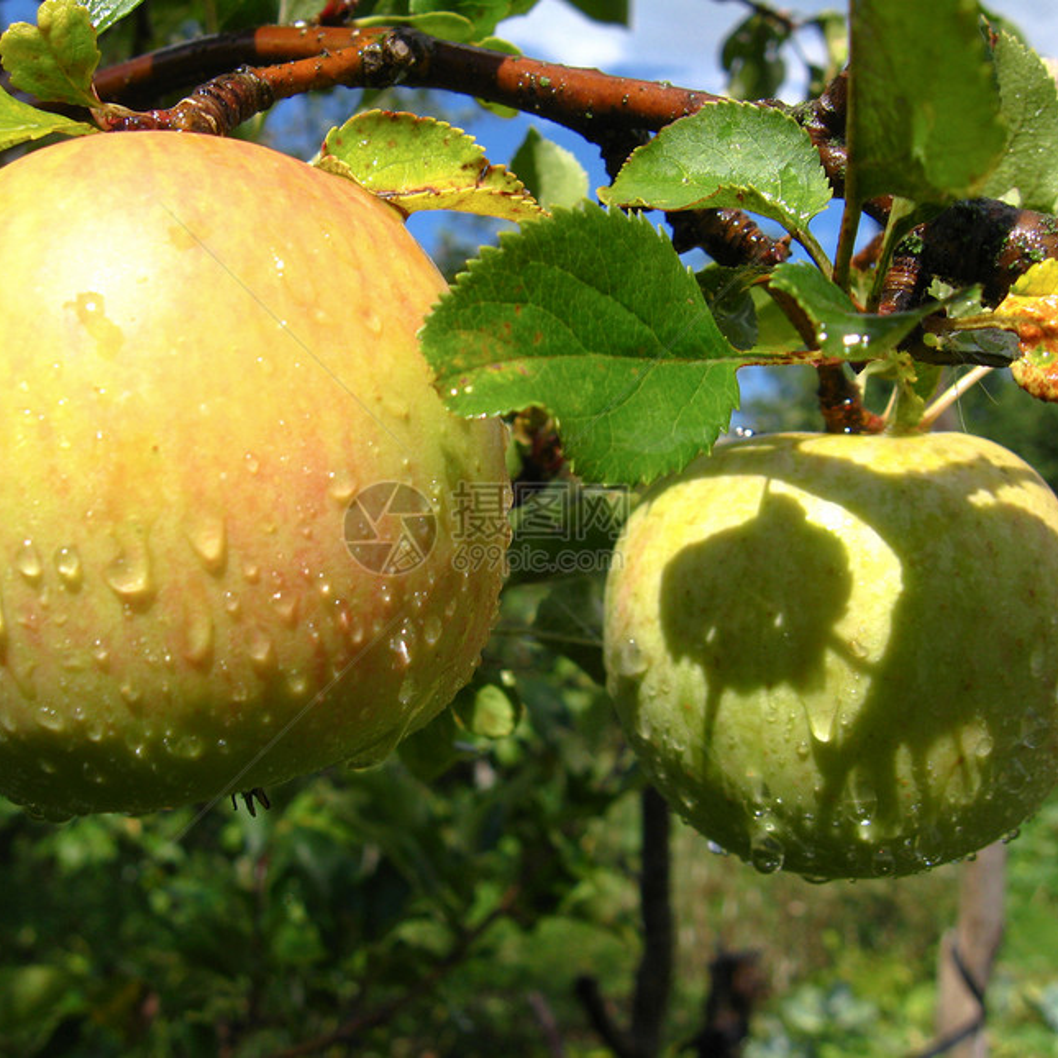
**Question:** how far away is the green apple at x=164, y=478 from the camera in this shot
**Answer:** Estimated at 156 millimeters.

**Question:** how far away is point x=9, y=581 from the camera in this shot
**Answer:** Estimated at 159 millimeters.

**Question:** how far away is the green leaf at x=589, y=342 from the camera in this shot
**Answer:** Estimated at 167 millimeters.

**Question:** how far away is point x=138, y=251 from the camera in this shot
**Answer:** Estimated at 162 millimeters.

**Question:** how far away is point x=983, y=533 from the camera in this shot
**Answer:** Estimated at 205 millimeters.

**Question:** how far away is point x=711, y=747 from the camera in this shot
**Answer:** Estimated at 216 millimeters.

